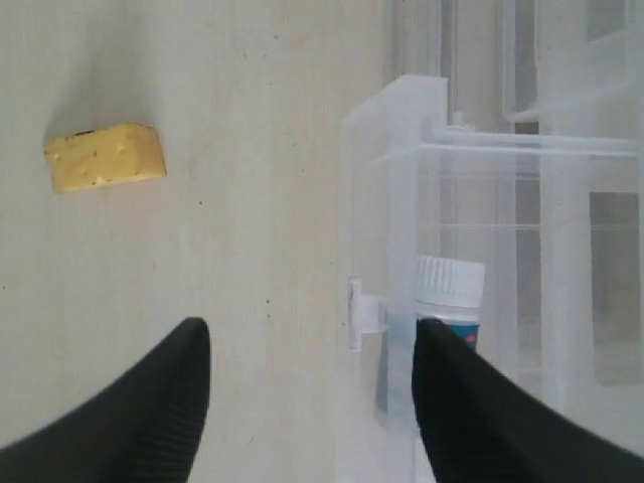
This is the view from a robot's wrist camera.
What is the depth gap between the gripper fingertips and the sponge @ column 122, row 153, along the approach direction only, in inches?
About 8 inches.

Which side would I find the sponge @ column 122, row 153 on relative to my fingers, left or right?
The answer is left.

